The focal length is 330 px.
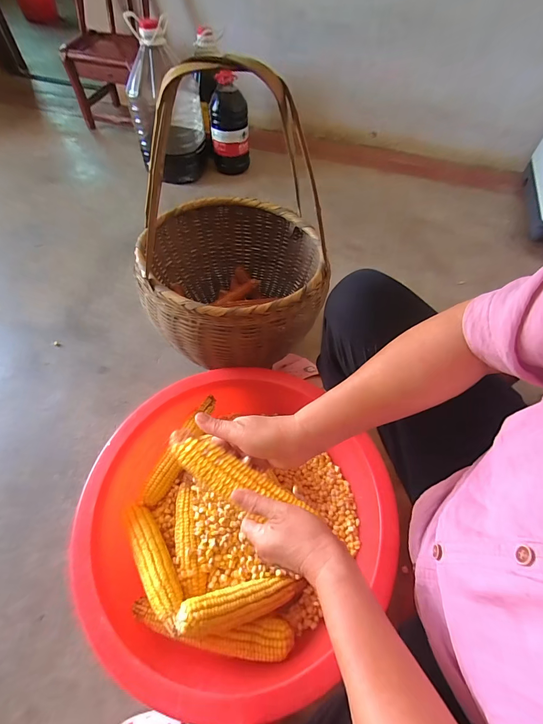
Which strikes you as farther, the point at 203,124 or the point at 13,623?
the point at 203,124

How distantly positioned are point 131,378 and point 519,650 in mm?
827

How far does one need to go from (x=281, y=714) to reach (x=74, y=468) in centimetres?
56.9

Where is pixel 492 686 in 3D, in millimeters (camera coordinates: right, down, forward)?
(150, 220, 221)

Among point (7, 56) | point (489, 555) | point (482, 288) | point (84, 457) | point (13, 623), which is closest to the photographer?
point (489, 555)

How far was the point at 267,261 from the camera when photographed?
923mm

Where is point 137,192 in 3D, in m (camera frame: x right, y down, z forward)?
(-0.603, -0.761, 1.461)

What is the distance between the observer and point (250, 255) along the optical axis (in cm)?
91.9

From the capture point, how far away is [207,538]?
0.547 metres

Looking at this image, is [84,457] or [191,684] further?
[84,457]

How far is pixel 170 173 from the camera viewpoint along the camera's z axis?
4.222ft

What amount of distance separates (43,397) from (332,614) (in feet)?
2.661

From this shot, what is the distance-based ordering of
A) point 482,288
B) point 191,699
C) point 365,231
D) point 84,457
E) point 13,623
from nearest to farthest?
point 191,699 → point 13,623 → point 84,457 → point 482,288 → point 365,231

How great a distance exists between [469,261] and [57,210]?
150.4 cm

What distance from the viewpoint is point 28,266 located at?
3.399 ft

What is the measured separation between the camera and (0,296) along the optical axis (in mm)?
973

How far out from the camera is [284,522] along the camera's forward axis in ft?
1.044

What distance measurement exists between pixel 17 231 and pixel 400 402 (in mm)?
1334

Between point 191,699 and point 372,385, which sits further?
point 191,699

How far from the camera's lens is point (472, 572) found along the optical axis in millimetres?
239

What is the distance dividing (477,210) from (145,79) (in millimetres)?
1378

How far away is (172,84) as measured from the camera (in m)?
0.441

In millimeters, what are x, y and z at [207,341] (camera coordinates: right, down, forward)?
(-122, -39, 623)
